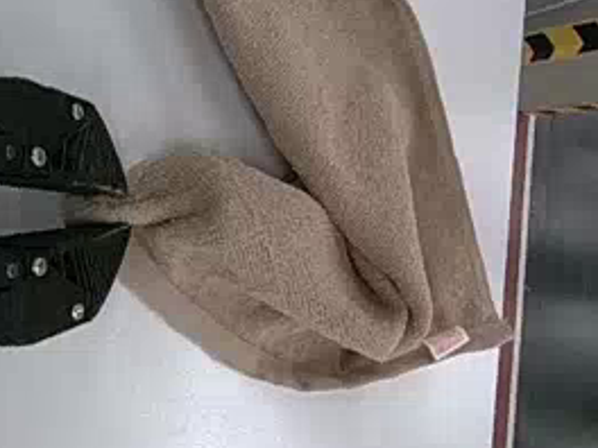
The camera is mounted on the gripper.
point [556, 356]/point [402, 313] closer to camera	Point [402, 313].
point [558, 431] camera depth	3.5 m.
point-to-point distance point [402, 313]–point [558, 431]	3.9 m.
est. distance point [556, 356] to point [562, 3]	2.4 m.
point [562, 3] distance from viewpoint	1.9 m.
